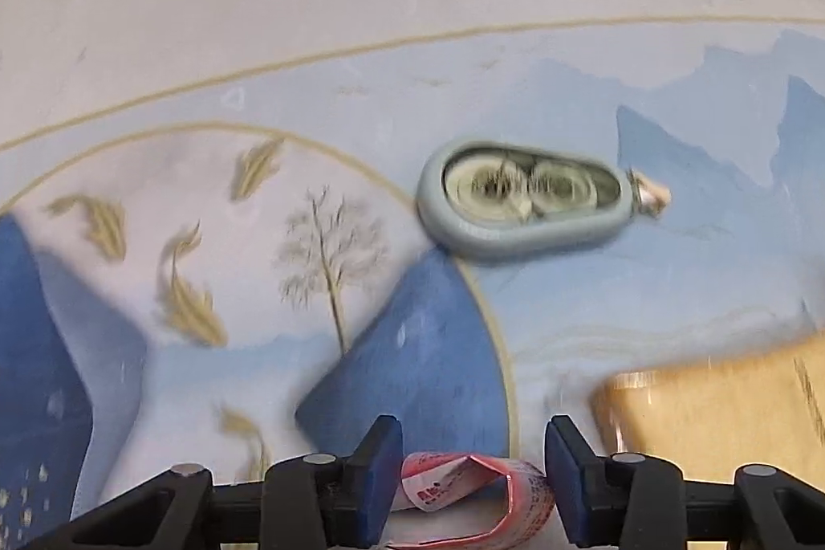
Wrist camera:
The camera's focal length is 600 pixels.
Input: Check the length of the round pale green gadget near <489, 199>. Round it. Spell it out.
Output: Eight centimetres
